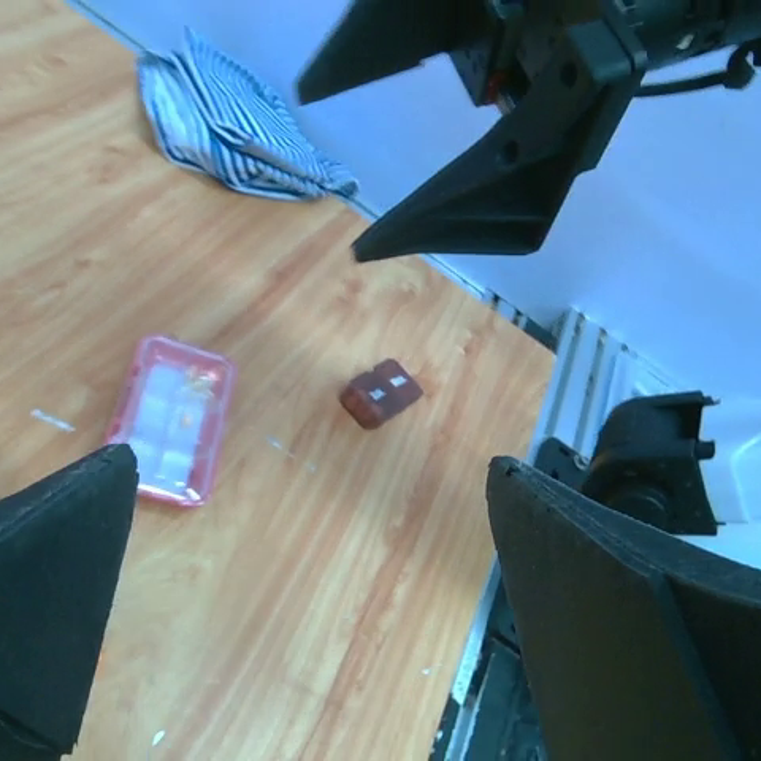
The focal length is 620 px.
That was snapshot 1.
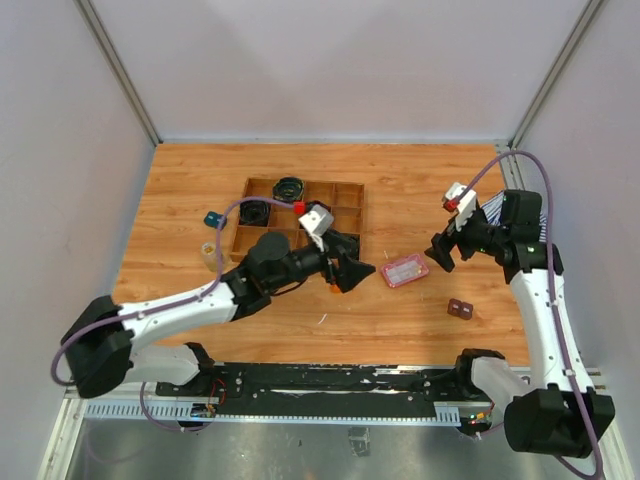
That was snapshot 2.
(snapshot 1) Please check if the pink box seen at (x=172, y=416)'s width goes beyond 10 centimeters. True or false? False
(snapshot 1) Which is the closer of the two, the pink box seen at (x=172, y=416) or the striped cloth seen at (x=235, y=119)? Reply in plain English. Looks like the pink box.
